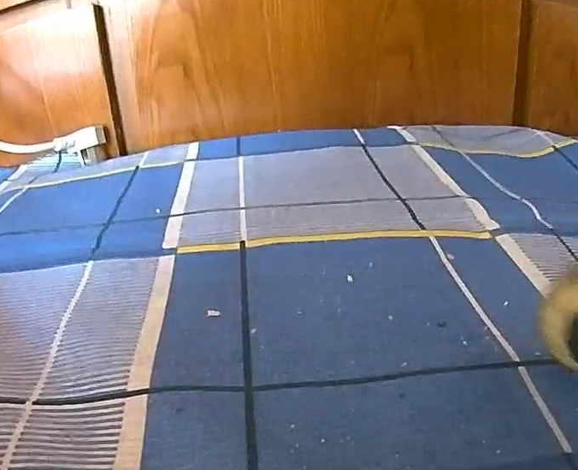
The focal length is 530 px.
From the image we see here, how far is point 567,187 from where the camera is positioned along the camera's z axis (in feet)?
1.144

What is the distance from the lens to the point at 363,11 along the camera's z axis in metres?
0.455

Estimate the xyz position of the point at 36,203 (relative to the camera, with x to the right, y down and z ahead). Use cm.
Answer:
(-18.1, -3.3, 35.4)

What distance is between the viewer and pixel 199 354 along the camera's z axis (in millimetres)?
183

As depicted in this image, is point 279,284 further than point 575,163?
No

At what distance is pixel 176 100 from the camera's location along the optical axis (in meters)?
0.471

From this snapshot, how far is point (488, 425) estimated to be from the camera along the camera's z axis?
0.145 m

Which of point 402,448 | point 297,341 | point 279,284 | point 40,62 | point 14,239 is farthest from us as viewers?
point 40,62

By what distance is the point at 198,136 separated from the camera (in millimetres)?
487

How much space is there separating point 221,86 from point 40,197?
191mm

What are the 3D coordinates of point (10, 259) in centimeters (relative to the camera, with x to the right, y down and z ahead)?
(-15.6, 0.4, 26.9)

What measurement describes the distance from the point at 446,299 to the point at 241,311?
0.280 feet

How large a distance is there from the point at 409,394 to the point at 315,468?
0.044 m

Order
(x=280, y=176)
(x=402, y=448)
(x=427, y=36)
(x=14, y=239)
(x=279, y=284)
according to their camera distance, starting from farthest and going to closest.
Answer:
(x=427, y=36) > (x=280, y=176) > (x=14, y=239) > (x=279, y=284) > (x=402, y=448)

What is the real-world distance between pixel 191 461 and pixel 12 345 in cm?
10.7

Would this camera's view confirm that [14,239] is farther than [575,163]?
No

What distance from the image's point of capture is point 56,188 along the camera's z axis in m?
0.381

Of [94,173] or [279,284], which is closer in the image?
[279,284]

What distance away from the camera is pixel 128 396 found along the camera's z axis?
16.3 cm

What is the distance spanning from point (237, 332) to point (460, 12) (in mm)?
412

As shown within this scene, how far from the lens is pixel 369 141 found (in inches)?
16.54

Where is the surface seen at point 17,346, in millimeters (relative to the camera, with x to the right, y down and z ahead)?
(-112, 39, 194)

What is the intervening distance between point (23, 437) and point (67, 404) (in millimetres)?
20
